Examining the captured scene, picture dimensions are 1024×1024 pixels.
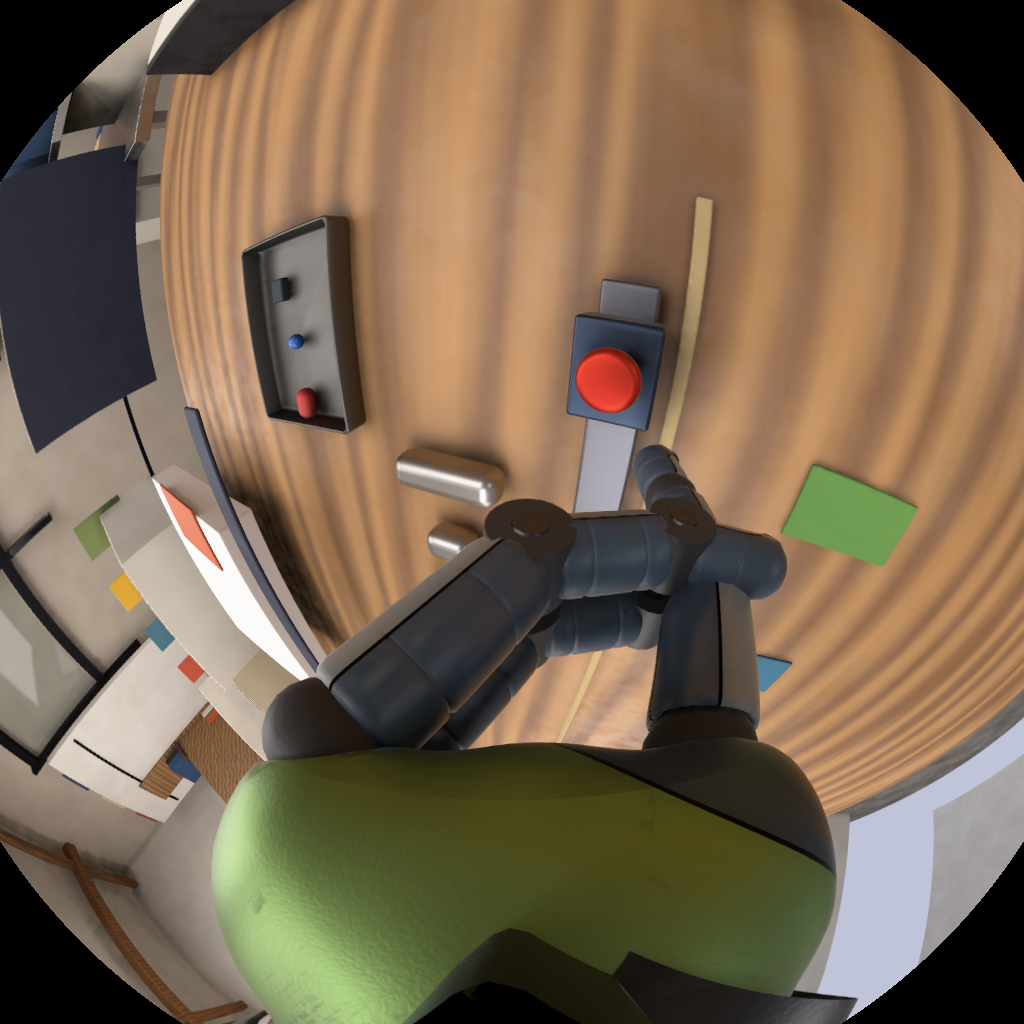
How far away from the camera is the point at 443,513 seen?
0.930ft

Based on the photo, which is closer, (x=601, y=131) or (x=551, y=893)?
(x=551, y=893)

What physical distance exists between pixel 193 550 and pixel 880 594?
83.4 cm

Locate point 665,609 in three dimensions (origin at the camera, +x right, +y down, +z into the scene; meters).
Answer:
(0.035, 0.022, 0.077)

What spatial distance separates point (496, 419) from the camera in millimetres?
219

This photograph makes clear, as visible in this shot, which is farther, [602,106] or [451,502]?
[451,502]

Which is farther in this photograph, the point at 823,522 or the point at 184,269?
the point at 184,269

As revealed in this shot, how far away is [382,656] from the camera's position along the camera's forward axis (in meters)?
0.04

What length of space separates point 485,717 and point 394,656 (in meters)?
0.03

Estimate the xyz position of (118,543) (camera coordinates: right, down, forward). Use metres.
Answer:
(-0.922, 0.074, 0.500)

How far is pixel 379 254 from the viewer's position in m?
0.18

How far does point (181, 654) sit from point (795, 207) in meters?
3.47

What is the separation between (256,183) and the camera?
6.59 inches

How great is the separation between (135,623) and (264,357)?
312.5 cm

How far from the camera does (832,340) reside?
0.375 ft

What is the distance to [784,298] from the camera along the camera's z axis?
0.383ft

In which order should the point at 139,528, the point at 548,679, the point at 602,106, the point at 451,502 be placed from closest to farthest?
the point at 602,106, the point at 451,502, the point at 548,679, the point at 139,528

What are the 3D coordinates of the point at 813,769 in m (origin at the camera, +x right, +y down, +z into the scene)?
(0.413, 0.353, 0.290)

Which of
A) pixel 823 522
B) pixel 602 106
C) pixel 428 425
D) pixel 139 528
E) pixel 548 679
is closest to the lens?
pixel 602 106

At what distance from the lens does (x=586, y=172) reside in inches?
4.70

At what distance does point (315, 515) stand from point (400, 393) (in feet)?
0.71

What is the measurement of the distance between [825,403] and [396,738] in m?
0.21

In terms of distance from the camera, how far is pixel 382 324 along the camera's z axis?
21.1 centimetres
